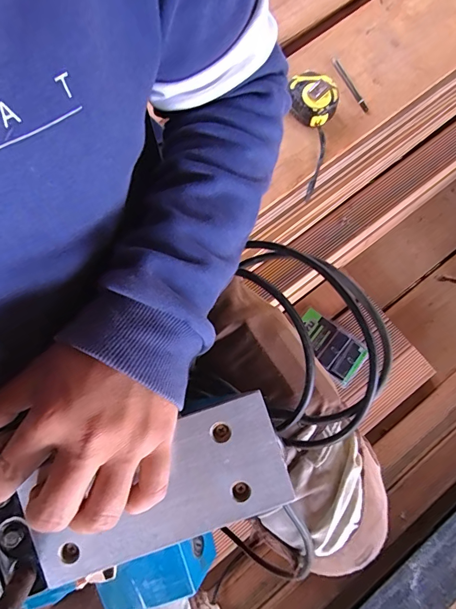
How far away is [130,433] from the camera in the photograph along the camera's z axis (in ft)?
0.725

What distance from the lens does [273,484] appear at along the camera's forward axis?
0.257m

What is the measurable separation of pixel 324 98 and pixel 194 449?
56.1 centimetres

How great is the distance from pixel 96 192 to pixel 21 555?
0.762 ft

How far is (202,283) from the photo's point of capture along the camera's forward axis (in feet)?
0.864

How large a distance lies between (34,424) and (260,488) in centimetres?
14.3

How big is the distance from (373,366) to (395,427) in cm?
63.1

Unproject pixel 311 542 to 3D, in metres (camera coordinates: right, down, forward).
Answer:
(0.069, 0.196, 0.329)

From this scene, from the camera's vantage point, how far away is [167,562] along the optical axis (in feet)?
0.866

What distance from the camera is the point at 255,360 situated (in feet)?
1.173

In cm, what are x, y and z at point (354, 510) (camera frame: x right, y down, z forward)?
(10.7, 17.4, 33.8)

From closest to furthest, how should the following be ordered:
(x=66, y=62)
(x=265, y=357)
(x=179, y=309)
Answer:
(x=66, y=62)
(x=179, y=309)
(x=265, y=357)

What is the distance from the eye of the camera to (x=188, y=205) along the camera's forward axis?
0.272m

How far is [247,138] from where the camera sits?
29.6 cm

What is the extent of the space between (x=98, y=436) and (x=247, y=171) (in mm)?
210

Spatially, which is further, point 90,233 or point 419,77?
point 419,77

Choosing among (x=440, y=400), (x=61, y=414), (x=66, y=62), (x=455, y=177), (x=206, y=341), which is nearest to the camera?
(x=66, y=62)

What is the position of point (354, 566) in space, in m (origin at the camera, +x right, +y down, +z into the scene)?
(0.110, 0.228, 0.346)

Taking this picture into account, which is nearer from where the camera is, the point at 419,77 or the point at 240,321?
the point at 240,321

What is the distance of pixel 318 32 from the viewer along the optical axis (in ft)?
2.344

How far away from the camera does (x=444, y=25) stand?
2.265 ft

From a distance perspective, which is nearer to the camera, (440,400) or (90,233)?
(90,233)

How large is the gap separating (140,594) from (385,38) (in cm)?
85.6
